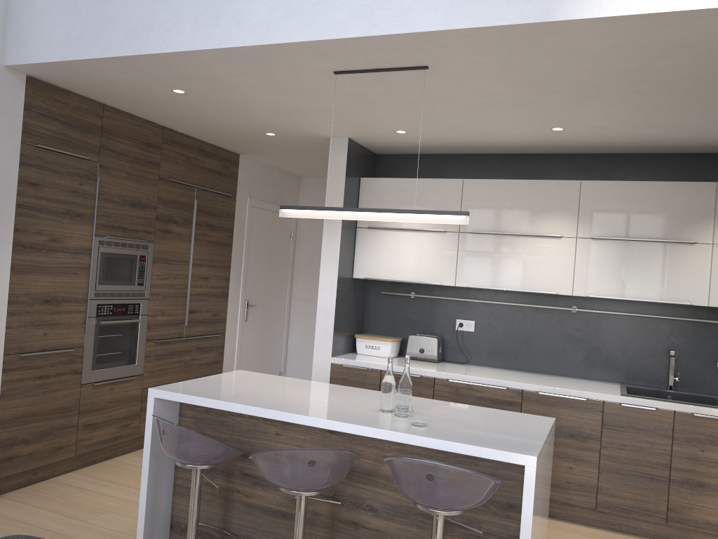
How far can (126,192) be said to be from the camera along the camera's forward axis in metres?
4.44

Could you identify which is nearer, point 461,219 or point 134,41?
point 461,219

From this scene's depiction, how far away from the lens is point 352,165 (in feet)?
15.6

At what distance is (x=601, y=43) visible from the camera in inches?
100

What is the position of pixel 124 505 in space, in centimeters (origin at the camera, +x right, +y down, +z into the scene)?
(-140, 141, 371)

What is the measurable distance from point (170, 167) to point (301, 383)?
7.55ft

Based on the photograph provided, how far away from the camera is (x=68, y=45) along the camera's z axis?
3.32 meters

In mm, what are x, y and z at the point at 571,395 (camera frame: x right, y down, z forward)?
(1361, 808, 3991)

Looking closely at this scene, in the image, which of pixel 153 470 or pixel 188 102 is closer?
pixel 153 470

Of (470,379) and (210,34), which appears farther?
(470,379)

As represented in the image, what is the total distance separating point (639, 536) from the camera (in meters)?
3.85

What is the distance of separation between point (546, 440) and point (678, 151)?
2662 millimetres

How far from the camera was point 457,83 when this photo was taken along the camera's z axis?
3.19 meters

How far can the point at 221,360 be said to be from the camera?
5671 mm

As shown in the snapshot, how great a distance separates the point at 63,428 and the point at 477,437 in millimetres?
2877

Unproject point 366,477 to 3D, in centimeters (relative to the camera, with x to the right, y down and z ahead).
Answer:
(3, 94, 280)

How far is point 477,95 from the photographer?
337 centimetres

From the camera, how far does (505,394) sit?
13.6ft

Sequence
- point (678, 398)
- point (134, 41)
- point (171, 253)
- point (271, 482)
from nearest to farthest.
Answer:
point (271, 482) → point (134, 41) → point (678, 398) → point (171, 253)

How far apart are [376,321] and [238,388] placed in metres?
2.11

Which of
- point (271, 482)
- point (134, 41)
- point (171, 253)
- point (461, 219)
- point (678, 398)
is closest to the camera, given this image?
point (271, 482)

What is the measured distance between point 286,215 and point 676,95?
2061mm

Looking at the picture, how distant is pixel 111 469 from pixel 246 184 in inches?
109
